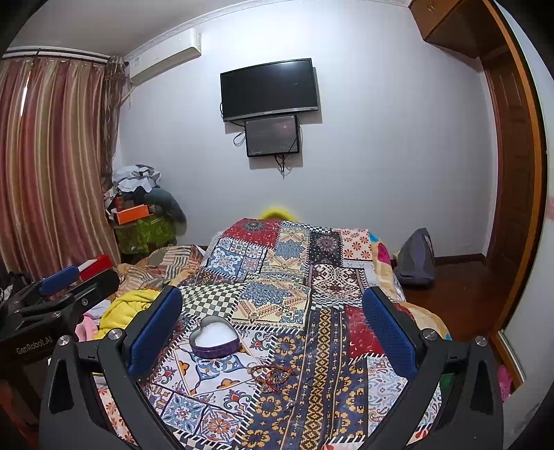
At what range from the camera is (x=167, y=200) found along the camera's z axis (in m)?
1.70

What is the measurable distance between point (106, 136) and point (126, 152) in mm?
318

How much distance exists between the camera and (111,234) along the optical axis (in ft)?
5.19

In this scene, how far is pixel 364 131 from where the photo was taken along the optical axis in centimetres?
135.3

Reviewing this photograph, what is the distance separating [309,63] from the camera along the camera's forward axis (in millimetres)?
1207

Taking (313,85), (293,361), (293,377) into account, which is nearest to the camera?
(293,377)

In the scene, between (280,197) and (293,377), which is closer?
(293,377)

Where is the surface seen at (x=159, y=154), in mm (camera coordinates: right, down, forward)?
(-1068, -721, 1777)

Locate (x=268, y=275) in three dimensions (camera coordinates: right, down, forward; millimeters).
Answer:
(-5, 168, 767)

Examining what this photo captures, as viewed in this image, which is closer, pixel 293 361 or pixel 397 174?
pixel 293 361

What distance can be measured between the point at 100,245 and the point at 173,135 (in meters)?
1.22

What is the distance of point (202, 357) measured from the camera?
0.35 meters

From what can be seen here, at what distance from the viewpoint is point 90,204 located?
55.73 inches

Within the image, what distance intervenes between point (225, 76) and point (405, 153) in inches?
60.34

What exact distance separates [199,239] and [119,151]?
4.635 ft

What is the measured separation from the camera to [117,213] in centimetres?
141.1

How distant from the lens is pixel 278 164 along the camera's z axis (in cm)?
158.8

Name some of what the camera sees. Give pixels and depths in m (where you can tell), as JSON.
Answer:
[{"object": "bracelets", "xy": [272, 376]}, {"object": "box", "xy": [215, 338], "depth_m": 0.386}]
